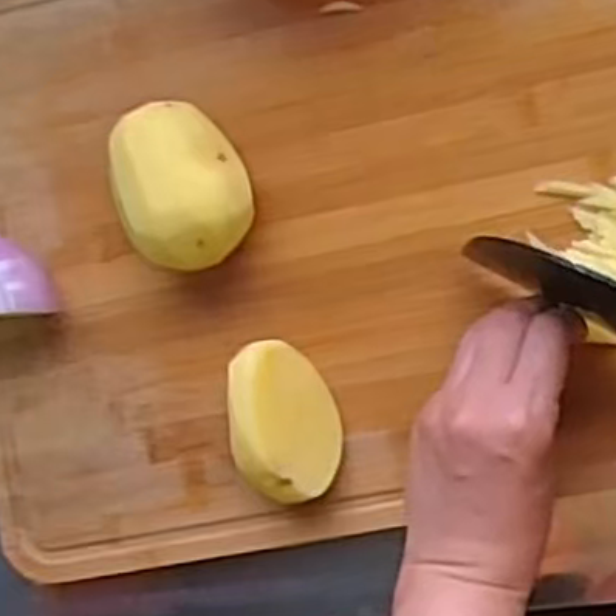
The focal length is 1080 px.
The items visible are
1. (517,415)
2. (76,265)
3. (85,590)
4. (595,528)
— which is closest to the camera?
(517,415)

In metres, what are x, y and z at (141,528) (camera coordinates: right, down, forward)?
(-0.086, 0.114, 0.577)

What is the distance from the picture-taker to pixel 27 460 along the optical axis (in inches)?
23.09

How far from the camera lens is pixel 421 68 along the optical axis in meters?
0.532

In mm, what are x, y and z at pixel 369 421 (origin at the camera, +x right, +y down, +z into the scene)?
(31, 57, 549)

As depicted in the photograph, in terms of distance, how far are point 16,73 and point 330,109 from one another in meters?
0.170

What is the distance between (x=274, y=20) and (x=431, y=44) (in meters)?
0.083

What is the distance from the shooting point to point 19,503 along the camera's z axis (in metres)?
0.588

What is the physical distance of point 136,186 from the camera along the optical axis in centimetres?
51.0

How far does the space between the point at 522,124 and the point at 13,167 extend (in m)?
0.269

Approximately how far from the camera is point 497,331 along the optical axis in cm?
47.0

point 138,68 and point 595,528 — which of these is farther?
point 595,528

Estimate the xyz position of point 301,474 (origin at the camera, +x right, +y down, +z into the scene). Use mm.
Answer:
(-3, 78, 518)

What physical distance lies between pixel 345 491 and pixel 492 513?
0.365 feet

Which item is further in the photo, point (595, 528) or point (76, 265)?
point (595, 528)

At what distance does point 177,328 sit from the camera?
0.562 m

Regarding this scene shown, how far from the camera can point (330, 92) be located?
54.3 cm

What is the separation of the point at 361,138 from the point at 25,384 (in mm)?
220

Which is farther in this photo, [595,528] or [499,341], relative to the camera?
[595,528]

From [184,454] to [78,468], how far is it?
58 mm

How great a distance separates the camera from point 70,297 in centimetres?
57.5

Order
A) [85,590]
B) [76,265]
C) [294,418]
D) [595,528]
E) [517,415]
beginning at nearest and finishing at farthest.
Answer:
[517,415], [294,418], [76,265], [85,590], [595,528]

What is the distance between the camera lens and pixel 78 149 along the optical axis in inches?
22.49
